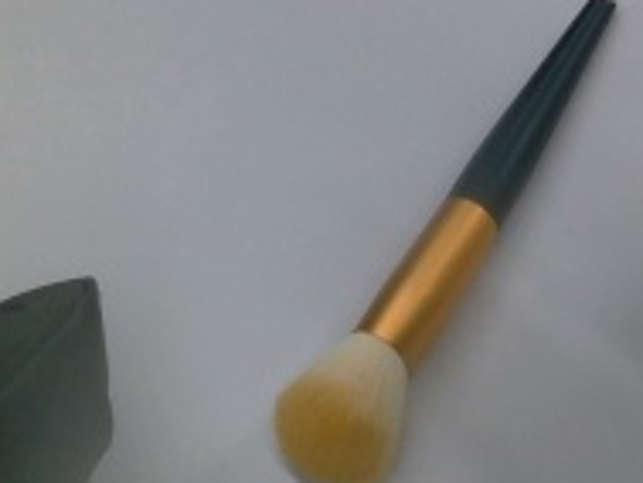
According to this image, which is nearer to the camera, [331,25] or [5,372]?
[5,372]

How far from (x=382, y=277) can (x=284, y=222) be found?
1.36 inches

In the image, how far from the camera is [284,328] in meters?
0.197

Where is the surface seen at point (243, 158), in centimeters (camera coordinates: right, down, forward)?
(-2.3, -2.5, 22.8)

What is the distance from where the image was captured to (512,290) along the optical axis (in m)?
0.189

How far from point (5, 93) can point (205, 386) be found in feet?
0.447

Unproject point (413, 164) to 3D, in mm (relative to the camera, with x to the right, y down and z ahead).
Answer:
(27, -22, 215)

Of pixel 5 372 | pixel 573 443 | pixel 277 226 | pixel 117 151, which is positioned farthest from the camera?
pixel 117 151

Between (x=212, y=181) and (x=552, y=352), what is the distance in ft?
0.363

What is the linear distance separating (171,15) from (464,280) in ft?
0.498

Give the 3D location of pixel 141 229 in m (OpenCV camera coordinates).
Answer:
(-0.052, -0.003, 0.222)

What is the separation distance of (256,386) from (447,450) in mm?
51

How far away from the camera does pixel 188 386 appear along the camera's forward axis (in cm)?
19.4

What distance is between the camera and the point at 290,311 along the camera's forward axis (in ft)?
0.653

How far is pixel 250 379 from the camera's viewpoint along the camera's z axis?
19.1 centimetres

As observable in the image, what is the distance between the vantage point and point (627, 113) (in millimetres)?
210

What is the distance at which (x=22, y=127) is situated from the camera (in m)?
0.252

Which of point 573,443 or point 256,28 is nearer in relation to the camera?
point 573,443

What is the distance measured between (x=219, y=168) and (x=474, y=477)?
11.8 cm

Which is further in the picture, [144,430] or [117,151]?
[117,151]

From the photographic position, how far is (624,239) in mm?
190

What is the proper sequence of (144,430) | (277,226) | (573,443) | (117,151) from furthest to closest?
1. (117,151)
2. (277,226)
3. (144,430)
4. (573,443)

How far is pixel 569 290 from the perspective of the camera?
0.186 meters
